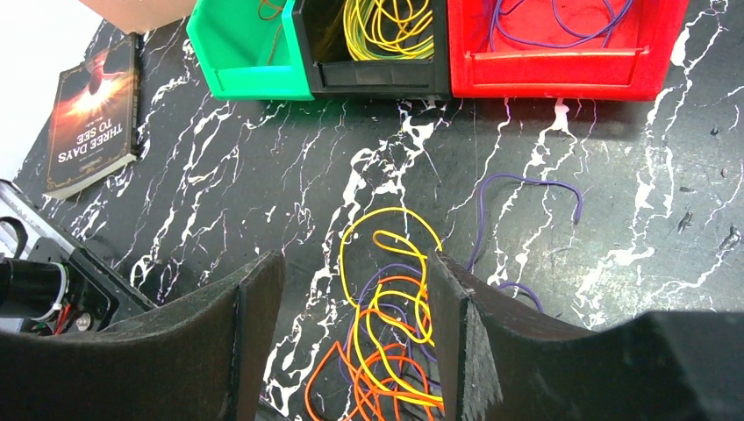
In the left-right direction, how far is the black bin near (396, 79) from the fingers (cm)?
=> Right by 2.8 centimeters.
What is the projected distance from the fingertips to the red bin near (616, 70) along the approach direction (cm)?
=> Roughly 11.6 centimeters.
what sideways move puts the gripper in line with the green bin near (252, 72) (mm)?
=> Left by 97 millimeters.
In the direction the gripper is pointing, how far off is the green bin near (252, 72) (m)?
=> Roughly 0.234 meters.
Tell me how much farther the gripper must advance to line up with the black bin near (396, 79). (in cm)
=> Roughly 17.5 centimeters.
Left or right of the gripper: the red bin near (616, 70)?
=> Right.
